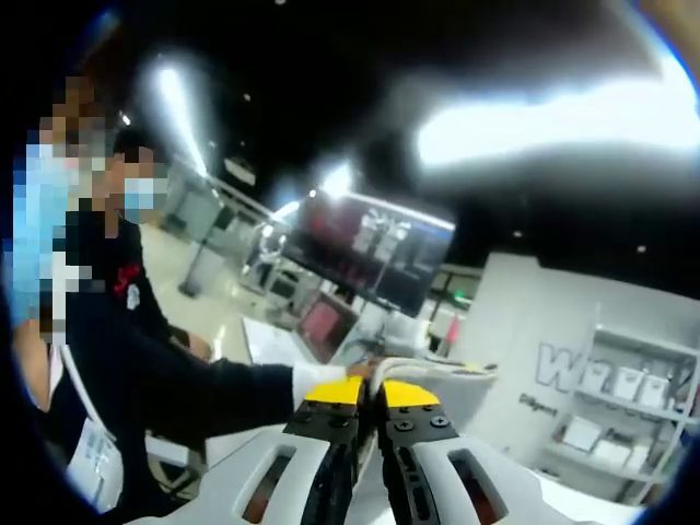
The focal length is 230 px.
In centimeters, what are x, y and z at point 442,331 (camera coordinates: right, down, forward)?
(132.4, 102.7, 379.8)

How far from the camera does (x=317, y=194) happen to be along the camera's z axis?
95.9 cm

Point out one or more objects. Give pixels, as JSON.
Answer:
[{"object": "dark-sleeved person", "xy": [142, 372]}]

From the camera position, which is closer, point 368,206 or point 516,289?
point 368,206

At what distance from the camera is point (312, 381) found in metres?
0.333

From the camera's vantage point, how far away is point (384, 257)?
0.786 meters

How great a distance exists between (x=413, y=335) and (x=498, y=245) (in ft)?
10.381

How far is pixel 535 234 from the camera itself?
2278 millimetres

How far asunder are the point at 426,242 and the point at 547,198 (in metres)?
2.051

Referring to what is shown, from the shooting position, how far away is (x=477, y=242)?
10.423 ft

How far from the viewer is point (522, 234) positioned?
7.200 ft

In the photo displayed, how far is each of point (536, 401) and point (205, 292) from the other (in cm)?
506.3

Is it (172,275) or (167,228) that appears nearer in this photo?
(172,275)

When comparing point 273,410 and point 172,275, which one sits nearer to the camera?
point 273,410

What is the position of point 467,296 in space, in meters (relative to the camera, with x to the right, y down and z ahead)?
(1.753, 0.418, 3.742)

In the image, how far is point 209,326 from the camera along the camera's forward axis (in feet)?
8.159

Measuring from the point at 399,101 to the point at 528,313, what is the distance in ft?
9.042

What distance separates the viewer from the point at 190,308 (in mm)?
2580
